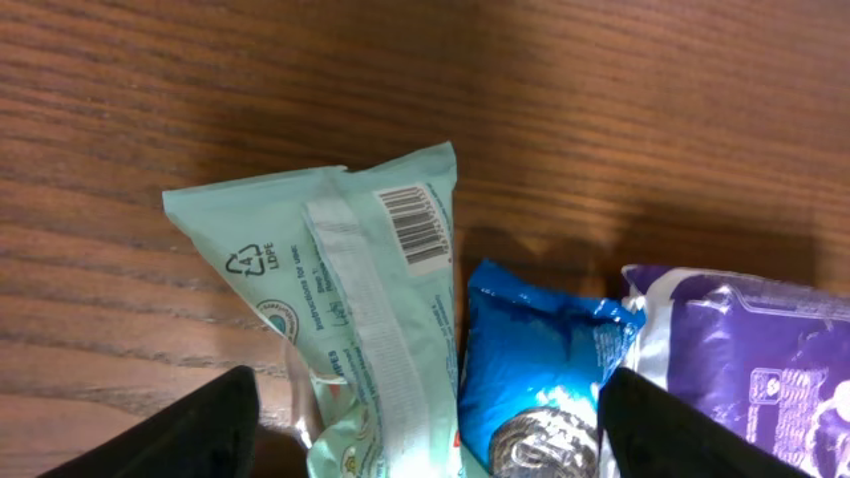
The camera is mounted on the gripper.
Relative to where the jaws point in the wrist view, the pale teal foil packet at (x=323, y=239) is 2.5cm up.
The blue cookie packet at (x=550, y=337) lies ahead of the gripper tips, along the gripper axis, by 4.0cm.
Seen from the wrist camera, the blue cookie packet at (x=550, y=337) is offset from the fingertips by 4.0cm to the right.
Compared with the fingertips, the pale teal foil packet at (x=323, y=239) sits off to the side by 2.5cm to the left.
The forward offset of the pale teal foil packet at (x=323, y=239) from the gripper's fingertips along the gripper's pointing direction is 2.5cm.
